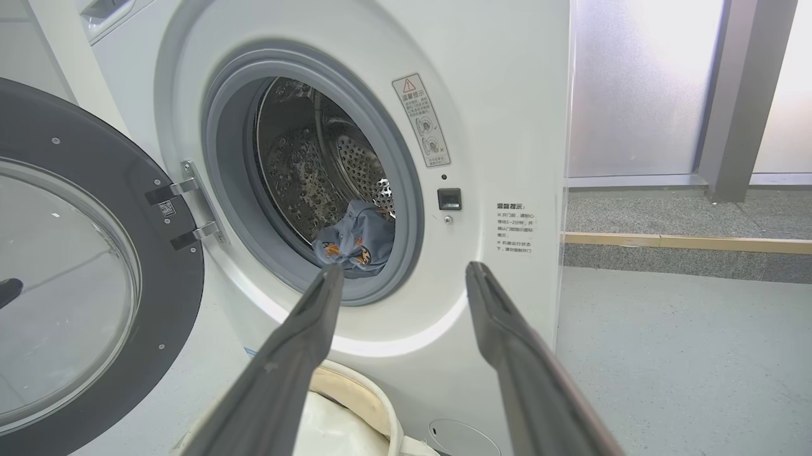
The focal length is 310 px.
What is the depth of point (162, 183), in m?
0.446
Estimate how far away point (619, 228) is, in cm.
88.6
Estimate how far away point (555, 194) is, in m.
0.250
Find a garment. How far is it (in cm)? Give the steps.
Location: (353, 242)
Edge pixels: (347, 268), (362, 201)
Size in pixels = sqrt((362 - 347)**2 + (268 - 201)**2) = 69 px
Actual size ~ 11.4 cm
Distance = focal length * actual size / size in pixels = 310 * 11.4 / 69 = 51.2 cm
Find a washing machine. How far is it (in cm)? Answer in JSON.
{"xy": [306, 105], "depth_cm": 67.3}
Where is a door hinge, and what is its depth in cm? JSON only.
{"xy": [187, 187], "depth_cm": 47.1}
